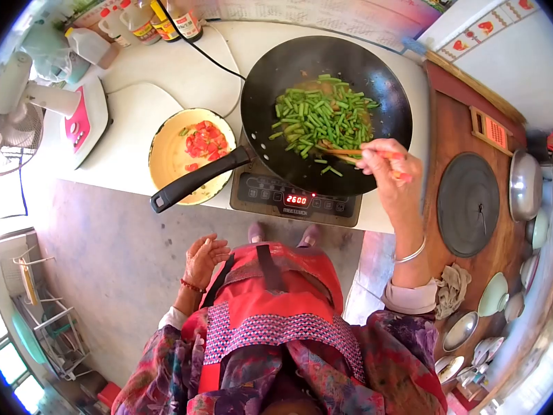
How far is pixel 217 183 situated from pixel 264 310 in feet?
1.093

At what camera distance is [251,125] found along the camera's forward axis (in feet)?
1.158

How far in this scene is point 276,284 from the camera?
1.165 ft

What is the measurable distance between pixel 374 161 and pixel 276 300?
21.1 centimetres

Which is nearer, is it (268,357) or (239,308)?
(268,357)

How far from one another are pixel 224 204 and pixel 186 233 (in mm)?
821

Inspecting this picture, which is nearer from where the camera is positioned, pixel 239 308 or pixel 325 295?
pixel 239 308

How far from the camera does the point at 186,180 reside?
0.996 ft

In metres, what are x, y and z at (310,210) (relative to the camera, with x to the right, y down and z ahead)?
(0.071, 0.007, 0.439)

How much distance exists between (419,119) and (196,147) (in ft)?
1.967

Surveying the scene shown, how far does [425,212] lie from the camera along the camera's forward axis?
0.457 m

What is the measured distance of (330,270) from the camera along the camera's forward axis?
59.4 cm

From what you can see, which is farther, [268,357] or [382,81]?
[382,81]

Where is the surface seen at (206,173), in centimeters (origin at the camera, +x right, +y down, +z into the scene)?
(-10.8, -5.3, 31.4)

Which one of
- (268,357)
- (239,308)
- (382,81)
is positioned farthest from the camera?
(382,81)

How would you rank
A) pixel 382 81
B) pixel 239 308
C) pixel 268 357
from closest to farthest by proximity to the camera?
pixel 268 357, pixel 239 308, pixel 382 81

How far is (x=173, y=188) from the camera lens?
298 mm

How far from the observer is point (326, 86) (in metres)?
0.387

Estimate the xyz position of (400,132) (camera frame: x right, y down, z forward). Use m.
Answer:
(0.244, -0.147, 0.347)

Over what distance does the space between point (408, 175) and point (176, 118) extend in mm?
492

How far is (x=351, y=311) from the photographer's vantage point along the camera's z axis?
3.481ft

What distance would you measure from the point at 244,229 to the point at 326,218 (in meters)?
0.766

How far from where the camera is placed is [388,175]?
0.733 feet
